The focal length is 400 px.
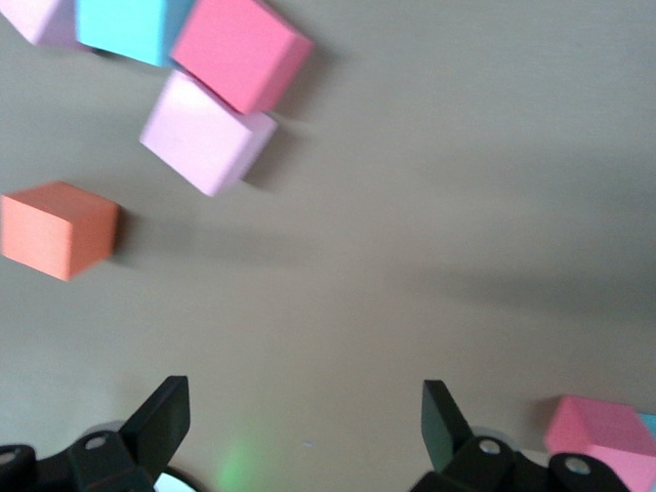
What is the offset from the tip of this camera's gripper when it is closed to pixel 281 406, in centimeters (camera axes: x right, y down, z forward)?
(-4.5, 11.0, 27.4)

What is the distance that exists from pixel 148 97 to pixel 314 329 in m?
0.255

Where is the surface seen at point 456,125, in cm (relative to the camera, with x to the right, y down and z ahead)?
(9.6, -9.5, 30.2)

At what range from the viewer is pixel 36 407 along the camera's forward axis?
0.505 m

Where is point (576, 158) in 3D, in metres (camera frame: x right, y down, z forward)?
(0.185, -0.070, 0.298)

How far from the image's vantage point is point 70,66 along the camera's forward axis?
332 millimetres

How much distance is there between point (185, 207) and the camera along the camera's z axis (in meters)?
0.365

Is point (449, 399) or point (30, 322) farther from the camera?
point (30, 322)

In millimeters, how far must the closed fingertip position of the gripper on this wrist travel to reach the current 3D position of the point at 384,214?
204

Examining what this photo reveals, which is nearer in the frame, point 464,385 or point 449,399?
point 449,399

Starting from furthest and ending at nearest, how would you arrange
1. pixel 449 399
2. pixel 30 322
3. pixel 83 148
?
pixel 30 322 > pixel 83 148 > pixel 449 399

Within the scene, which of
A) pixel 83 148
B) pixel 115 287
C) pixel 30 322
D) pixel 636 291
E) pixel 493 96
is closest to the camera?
pixel 493 96

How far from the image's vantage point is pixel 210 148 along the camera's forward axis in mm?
277

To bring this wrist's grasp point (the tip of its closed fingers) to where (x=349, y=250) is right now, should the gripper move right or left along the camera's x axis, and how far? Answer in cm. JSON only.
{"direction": "right", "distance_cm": 2.6}

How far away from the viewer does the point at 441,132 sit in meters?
0.306

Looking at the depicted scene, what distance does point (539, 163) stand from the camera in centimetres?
30.3

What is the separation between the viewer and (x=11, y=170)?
38.0 centimetres

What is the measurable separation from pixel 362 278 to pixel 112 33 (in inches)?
10.36

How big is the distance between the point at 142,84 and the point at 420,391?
0.381m

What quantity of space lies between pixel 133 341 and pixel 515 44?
0.455 m

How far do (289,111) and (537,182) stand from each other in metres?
0.204

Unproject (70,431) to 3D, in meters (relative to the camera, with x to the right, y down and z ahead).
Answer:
(-0.340, 0.236, 0.513)

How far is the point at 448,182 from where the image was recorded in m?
0.319

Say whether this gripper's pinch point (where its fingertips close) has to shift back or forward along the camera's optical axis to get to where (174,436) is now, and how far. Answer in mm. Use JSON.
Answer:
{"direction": "back", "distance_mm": 26}

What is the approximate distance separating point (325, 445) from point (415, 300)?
21.3 centimetres

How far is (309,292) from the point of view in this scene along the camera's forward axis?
14.88 inches
